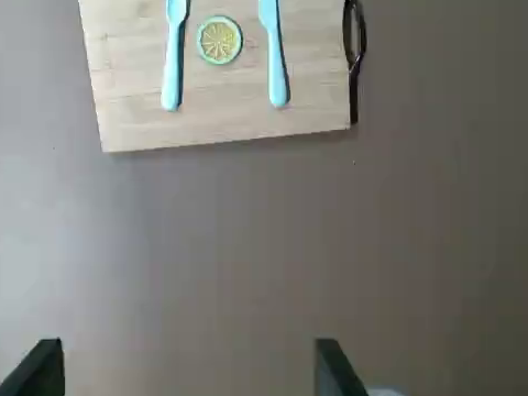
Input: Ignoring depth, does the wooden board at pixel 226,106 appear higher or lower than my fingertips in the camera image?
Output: higher
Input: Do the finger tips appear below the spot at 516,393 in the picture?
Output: no
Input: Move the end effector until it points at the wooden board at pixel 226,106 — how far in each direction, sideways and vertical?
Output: 0.8in right / 4.8in up
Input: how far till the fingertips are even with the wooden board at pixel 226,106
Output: around 16.5in
